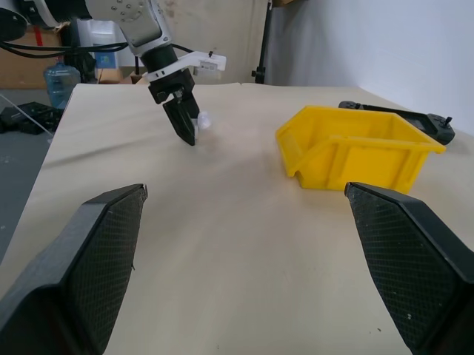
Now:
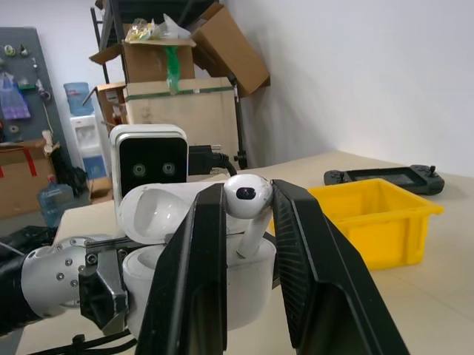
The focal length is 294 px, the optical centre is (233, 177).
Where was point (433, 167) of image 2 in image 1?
[449, 119]
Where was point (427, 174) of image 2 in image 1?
[441, 124]
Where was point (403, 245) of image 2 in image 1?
[395, 174]
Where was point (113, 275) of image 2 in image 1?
moved
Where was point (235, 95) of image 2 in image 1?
[270, 1]
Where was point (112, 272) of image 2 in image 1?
moved
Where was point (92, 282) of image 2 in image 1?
moved
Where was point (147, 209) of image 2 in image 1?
moved
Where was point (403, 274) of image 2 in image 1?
hidden
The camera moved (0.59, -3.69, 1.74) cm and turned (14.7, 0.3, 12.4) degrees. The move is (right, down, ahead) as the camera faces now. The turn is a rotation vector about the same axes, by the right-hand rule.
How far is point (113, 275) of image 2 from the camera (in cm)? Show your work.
Same point in image 1: it moved, so can't triangulate
Depth by eye ≈ 12.4 cm
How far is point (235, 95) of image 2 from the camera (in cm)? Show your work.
Same point in image 1: (270, 1)
Lens distortion: small
Without the rotation = (270, 1) rotated by (-14.7, -0.3, -12.4) degrees = (238, 88)
Disparity in y = 88 − 95 = -7 px, too small to triangulate
Depth by eye ≈ 111.4 cm
